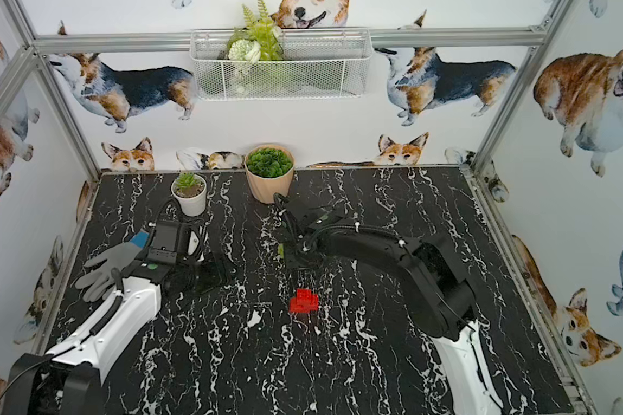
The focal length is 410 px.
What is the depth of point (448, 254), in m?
0.594
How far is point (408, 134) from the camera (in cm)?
120.8
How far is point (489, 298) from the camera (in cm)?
97.0
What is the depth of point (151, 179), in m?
1.238
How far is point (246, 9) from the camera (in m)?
0.816
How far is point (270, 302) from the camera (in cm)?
96.4
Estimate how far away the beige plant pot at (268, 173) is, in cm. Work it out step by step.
Physical size ≈ 13.1 cm
Edges: (244, 173), (293, 173)
Apparent size = 293 - 244 = 49 px
Distance = focal length * physical size / apparent size = 410 * 13.1 / 49 = 109.6 cm
